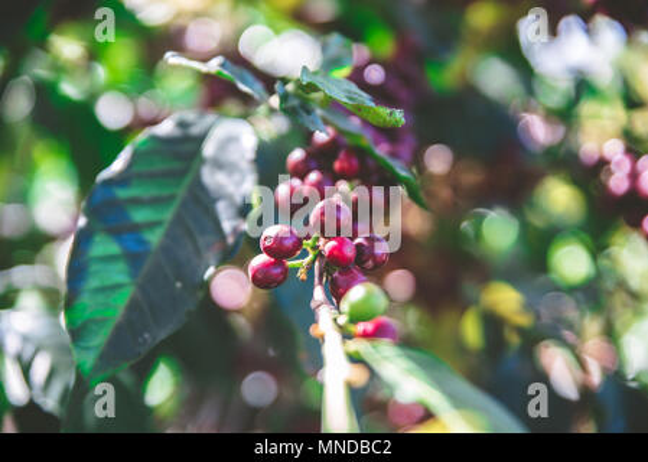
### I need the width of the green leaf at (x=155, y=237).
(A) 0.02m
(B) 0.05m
(B)

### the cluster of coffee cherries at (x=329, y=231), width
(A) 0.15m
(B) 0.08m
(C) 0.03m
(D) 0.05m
(D)

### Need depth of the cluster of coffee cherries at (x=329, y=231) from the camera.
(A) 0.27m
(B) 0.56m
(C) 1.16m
(A)

